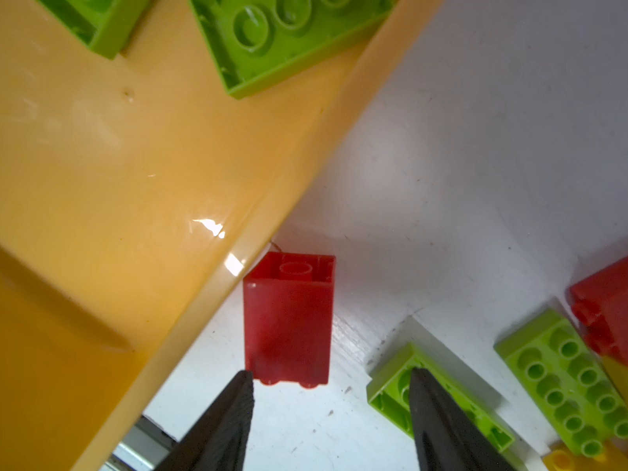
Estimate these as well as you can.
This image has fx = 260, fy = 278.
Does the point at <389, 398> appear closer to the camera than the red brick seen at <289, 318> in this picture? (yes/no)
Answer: No.
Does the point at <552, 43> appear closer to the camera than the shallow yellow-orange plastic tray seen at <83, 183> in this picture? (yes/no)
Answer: Yes.
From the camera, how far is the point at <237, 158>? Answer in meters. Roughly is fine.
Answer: Around 0.11 meters.
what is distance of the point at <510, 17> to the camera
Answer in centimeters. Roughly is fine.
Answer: Somewhere near 9 centimeters.
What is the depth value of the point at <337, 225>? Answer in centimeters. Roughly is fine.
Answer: Estimated at 12 centimeters.
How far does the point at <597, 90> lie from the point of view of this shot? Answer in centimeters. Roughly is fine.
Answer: I'd say 10 centimeters.
